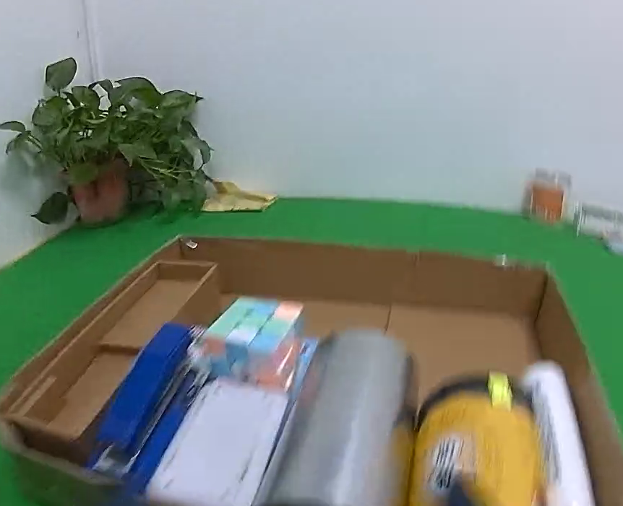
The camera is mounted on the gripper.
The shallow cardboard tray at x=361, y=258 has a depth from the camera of 52 centimetres.
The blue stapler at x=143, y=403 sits 27 centimetres from the camera.
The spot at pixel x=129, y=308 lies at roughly 46 centimetres from the camera.
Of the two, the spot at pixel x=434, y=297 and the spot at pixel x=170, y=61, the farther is the spot at pixel x=170, y=61.
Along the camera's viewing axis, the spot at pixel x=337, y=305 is 55 centimetres out.
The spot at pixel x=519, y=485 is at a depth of 21 centimetres.
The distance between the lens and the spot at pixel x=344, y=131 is 100 centimetres.
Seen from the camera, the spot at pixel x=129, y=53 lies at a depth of 101 centimetres.
